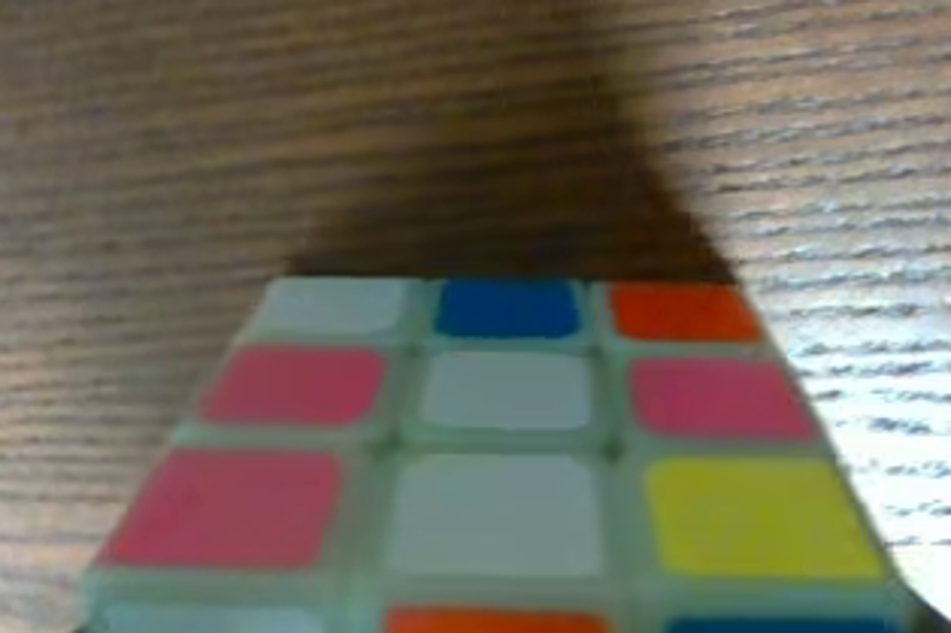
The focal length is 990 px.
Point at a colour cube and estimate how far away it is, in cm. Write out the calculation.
Location: (492, 586)
Edge pixels: (104, 548), (879, 548)
Apparent size = 879 - 104 = 775 px
True size ≈ 5.6 cm
Depth = focal length × true size / apparent size = 990 × 5.6 / 775 = 7.2 cm
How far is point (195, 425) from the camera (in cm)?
8.5
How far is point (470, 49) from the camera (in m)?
0.108
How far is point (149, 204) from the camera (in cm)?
11.7
